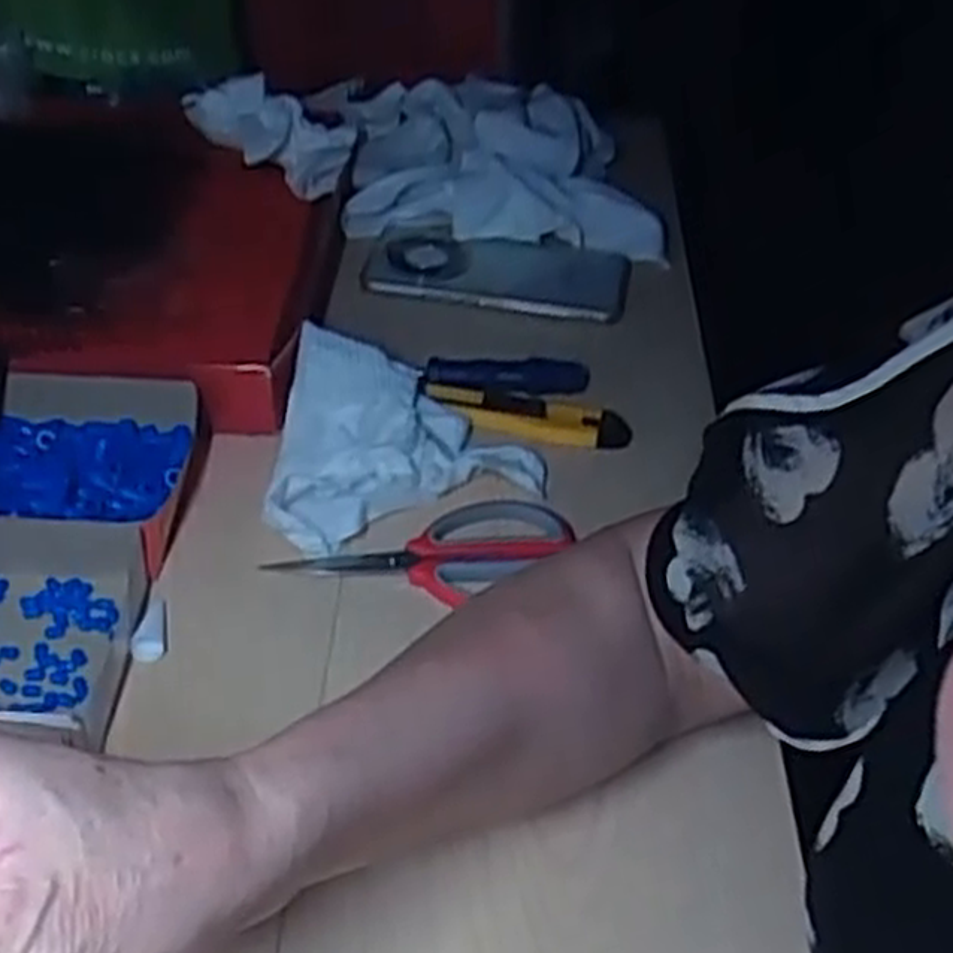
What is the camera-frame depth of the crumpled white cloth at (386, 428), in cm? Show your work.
Edges: (272, 471), (547, 469)
True size across the line of sight ≈ 14.3 cm
Size in the image = sqrt((547 - 272)^2 + (471 - 469)^2) = 275 px
Focal length ≈ 1170 px
Depth = focal length * true size / size in the image = 1170 * 14.3 / 275 = 60.8 cm
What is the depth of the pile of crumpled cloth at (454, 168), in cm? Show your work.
Edges: (190, 122), (614, 156)
True size across the line of sight ≈ 32.1 cm
Size in the image = sqrt((614 - 190)^2 + (156 - 122)^2) = 425 px
Depth = focal length * true size / size in the image = 1170 * 32.1 / 425 = 88.4 cm
